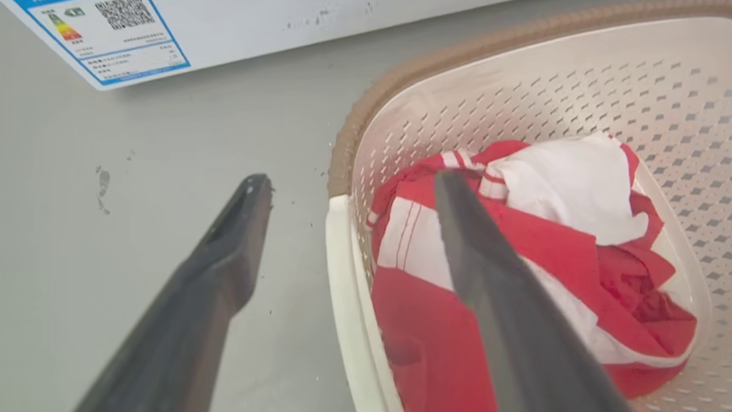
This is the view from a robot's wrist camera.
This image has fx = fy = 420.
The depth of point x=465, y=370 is 25.4 cm.
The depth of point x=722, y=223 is 30.0 cm.
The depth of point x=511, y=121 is 28.3 cm.
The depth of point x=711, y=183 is 29.3 cm.
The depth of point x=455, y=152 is 28.9 cm.
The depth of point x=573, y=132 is 31.3 cm.
